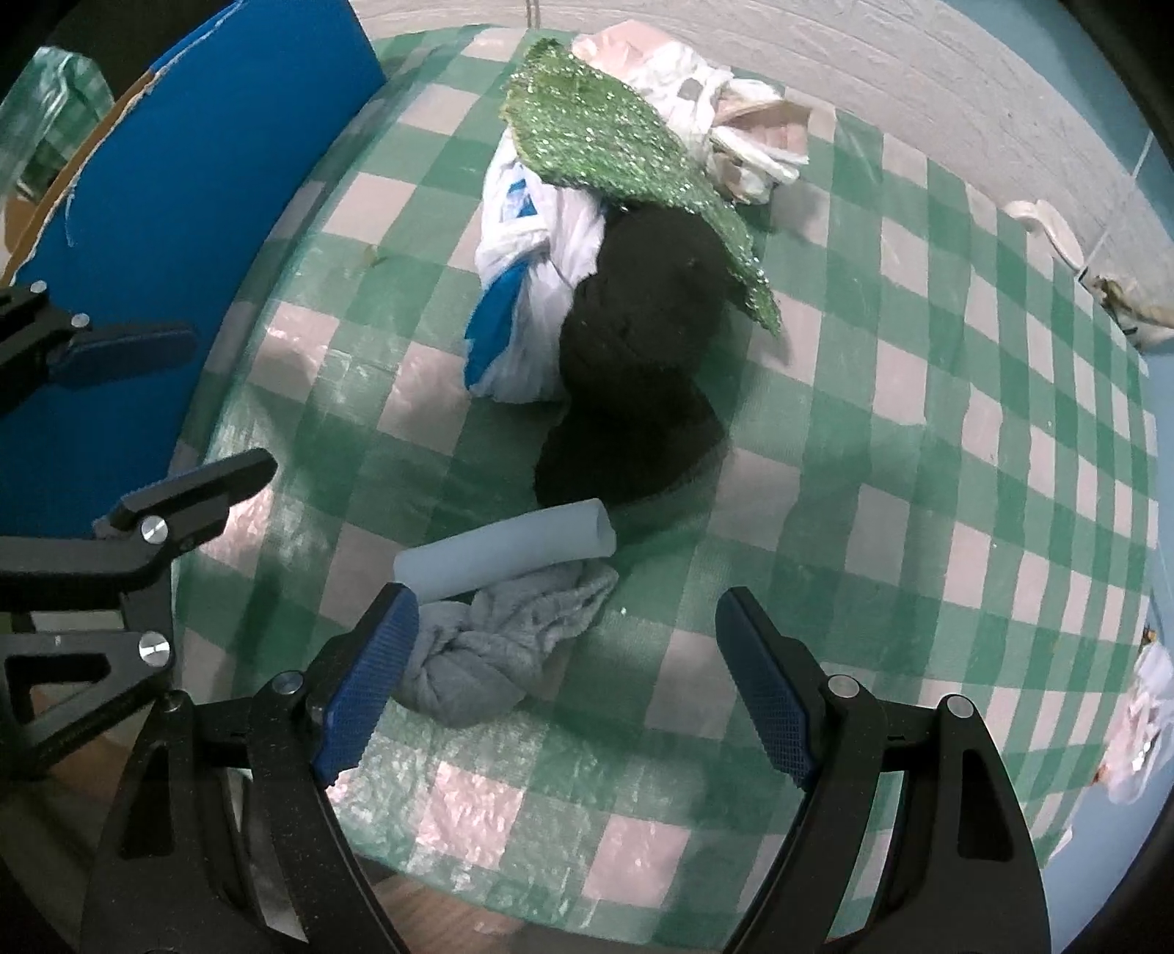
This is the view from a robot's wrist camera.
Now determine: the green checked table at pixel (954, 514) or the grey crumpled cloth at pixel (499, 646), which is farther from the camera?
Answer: The green checked table is further away.
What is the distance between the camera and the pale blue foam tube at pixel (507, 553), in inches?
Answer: 5.1 in.
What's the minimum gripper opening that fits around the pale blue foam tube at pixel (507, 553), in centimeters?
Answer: Maybe 1.7 cm.
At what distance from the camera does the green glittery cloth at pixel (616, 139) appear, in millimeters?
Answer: Depth: 99 mm.
